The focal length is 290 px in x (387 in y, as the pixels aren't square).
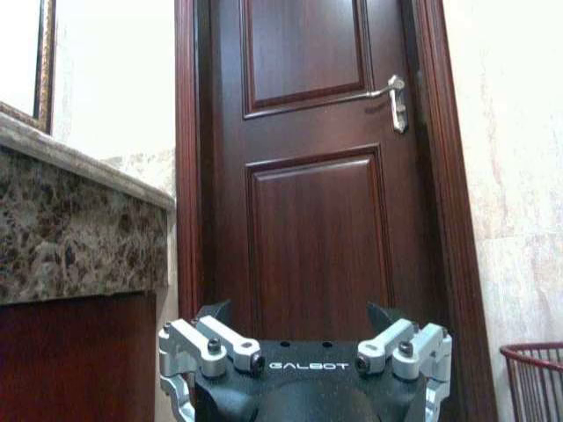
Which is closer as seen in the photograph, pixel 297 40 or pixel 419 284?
pixel 419 284

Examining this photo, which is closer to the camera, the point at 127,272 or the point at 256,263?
the point at 127,272

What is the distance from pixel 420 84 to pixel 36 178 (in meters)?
0.948

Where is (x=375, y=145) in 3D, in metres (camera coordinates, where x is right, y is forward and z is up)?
(0.293, 0.932, 0.169)

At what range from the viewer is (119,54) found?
1.061 metres

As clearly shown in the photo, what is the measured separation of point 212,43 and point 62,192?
2.343 feet

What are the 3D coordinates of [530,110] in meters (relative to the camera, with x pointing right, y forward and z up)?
(0.670, 0.779, 0.214)

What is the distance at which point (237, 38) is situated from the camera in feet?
3.461

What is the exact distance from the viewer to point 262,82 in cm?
102.0

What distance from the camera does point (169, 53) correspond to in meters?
1.026

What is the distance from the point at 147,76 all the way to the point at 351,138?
746 mm

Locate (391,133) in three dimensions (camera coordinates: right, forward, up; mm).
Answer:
(346, 927, 199)

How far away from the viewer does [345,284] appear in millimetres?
905

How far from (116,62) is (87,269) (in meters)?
0.740

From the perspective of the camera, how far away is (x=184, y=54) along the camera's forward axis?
0.947m

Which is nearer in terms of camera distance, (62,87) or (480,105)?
(480,105)

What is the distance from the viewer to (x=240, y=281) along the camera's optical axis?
95.4 cm

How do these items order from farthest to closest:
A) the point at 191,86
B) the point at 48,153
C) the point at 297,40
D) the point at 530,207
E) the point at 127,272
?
the point at 297,40
the point at 191,86
the point at 530,207
the point at 127,272
the point at 48,153

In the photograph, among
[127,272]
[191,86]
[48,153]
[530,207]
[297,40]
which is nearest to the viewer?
[48,153]

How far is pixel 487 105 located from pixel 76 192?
1026mm

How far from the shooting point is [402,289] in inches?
34.51

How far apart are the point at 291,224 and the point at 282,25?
54.7 centimetres

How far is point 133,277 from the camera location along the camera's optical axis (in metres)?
0.708
